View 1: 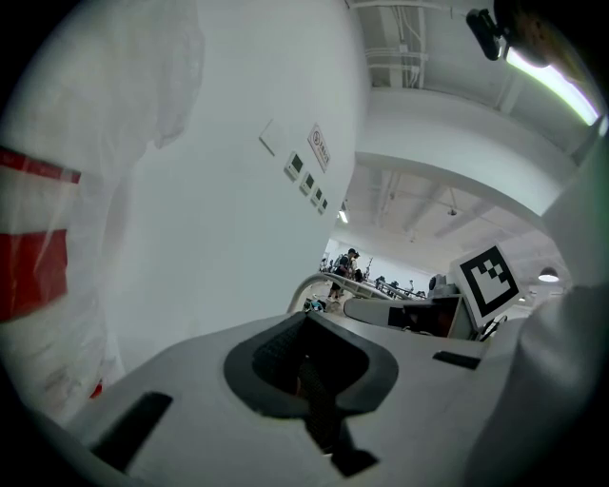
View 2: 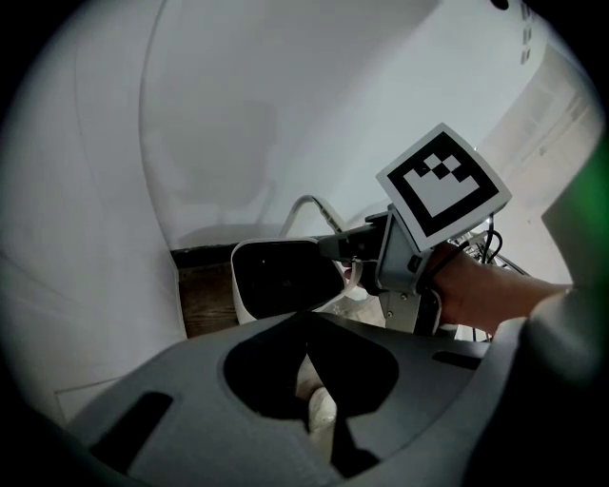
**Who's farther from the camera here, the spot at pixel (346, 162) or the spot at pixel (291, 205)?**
the spot at pixel (291, 205)

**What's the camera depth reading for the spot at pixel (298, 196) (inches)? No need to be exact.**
14 in

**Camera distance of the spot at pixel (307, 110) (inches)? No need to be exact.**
7 in

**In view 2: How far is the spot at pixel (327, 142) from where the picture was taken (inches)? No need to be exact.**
9 in

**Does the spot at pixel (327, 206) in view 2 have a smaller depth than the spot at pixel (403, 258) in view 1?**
yes

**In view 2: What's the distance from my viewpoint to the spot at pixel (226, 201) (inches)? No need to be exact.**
10 in

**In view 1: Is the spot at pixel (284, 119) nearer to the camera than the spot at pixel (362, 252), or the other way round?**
the spot at pixel (284, 119)

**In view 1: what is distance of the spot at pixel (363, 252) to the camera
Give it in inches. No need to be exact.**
175 in

